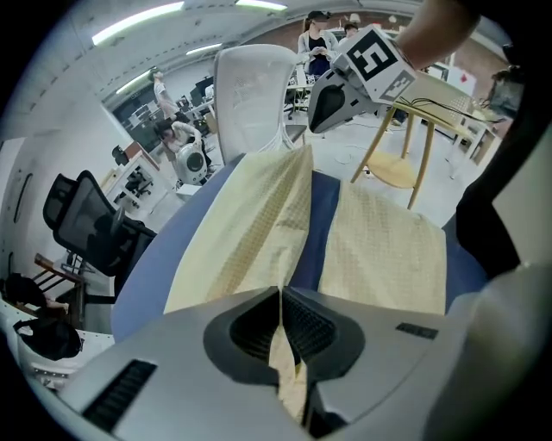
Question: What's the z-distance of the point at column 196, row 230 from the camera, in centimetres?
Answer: I'd estimate 20.9 cm.

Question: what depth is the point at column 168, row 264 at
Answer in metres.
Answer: Maybe 0.186 m.

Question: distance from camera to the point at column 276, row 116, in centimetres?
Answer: I'd say 43.3 cm.

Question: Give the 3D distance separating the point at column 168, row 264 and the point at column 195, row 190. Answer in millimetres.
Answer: It comes to 322 mm.

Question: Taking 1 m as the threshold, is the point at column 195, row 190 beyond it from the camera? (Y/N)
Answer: N

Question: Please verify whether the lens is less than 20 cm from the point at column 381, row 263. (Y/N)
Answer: Y

